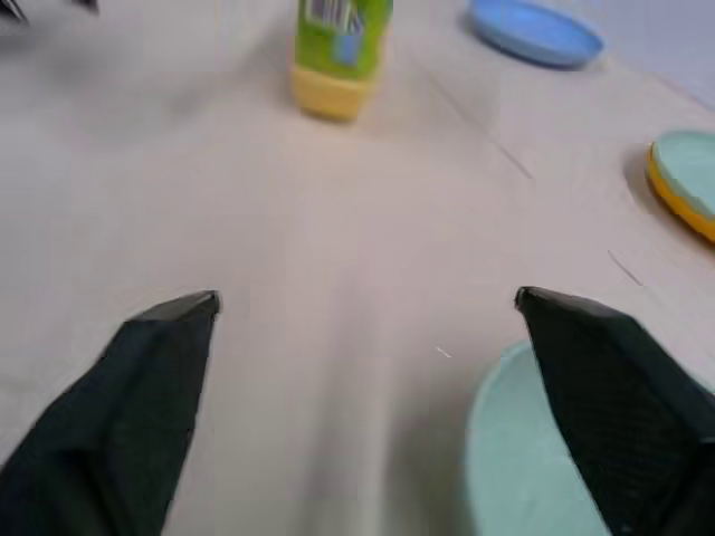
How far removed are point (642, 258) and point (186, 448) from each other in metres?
0.318

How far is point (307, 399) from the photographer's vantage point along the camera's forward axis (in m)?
0.191

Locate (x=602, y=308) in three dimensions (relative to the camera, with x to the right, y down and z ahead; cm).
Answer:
(4.6, 0.8, 7.9)

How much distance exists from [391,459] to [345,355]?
51 millimetres

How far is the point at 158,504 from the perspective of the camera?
69mm

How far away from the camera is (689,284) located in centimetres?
28.9

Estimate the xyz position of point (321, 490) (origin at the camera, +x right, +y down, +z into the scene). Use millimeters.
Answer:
(-12, 86, 168)

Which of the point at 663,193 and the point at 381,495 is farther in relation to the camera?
the point at 663,193

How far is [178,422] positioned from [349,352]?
139 mm

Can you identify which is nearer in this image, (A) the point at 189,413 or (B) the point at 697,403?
(B) the point at 697,403

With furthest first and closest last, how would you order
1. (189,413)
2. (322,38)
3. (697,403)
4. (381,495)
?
(322,38), (381,495), (189,413), (697,403)

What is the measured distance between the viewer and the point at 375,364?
0.207 m

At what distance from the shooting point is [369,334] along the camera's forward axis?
8.57 inches

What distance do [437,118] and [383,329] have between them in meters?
0.219

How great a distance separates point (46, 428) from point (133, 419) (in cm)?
1.1

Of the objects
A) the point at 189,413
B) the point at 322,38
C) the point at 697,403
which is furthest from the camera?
the point at 322,38

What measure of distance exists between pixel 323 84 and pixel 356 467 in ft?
0.790

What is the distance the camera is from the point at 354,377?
0.662 feet

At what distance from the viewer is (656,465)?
6.1cm

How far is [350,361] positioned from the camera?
0.207 meters

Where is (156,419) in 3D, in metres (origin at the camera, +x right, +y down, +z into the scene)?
(-0.030, 0.023, 0.067)

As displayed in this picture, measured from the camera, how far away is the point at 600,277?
0.277 meters

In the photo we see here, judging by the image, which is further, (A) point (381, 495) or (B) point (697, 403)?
(A) point (381, 495)
